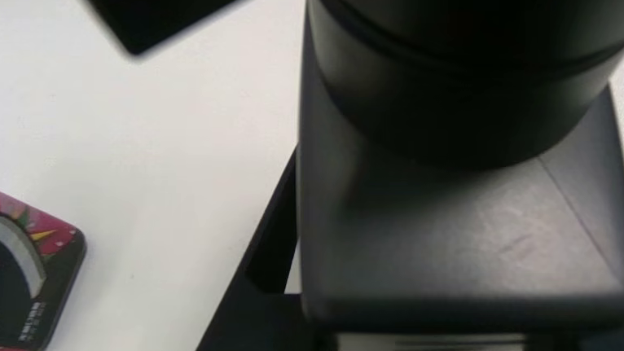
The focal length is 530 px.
Compared with the spot at pixel [366, 108], is the spot at pixel [293, 15] closer to the camera?
A: Yes
B: No
B
Are the camera and the spot at pixel [47, 75] less than 0.4 meters apart?
A: No
B: Yes
B
Camera-to-spot at pixel [129, 171] range?
A: 0.195 meters
B: 0.036 meters
C: 0.111 meters
D: 0.063 meters
A
Give me the depth of the spot at pixel [604, 142].
A: 0.043 meters
B: 0.075 meters
C: 0.131 meters
B
